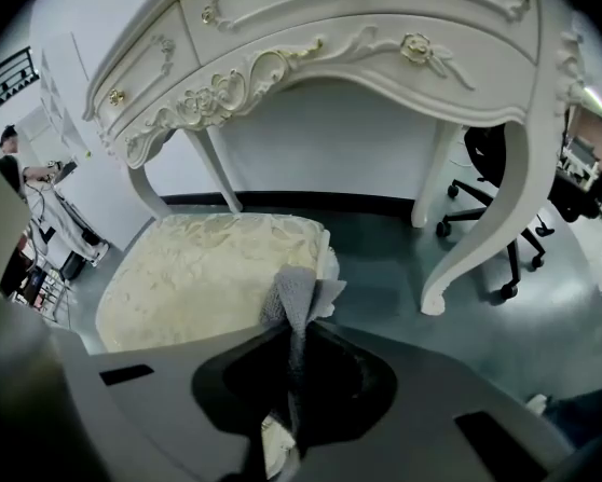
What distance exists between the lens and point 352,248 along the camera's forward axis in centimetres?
64.3

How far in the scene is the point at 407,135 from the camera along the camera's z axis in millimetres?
433

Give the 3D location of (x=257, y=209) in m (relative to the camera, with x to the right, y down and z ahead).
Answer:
(-0.250, -0.179, 0.905)

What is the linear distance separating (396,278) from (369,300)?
131mm

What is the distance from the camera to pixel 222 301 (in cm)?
12.7

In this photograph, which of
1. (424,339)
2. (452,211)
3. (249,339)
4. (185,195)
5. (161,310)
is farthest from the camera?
(185,195)

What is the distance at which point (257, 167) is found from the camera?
2.408 feet

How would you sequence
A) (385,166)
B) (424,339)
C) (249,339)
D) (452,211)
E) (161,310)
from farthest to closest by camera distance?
(452,211) → (385,166) → (424,339) → (161,310) → (249,339)

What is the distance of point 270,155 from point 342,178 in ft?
1.086

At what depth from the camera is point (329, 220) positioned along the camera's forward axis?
760mm

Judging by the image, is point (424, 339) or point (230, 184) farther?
point (230, 184)

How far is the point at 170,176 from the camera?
947 millimetres

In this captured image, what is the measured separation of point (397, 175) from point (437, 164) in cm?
17.1

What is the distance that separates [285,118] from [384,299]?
73.8cm

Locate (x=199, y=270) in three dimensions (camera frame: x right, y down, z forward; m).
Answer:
(-0.106, 0.030, 0.152)

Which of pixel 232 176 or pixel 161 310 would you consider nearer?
pixel 161 310

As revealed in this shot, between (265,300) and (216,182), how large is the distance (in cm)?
80.5

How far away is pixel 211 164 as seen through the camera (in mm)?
656

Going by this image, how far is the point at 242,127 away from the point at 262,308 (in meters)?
0.738

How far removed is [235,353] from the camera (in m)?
0.062

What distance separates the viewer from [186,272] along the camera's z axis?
0.504 feet

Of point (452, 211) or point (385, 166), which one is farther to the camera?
point (452, 211)

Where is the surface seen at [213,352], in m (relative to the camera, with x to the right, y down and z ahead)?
(-0.040, 0.051, 0.061)
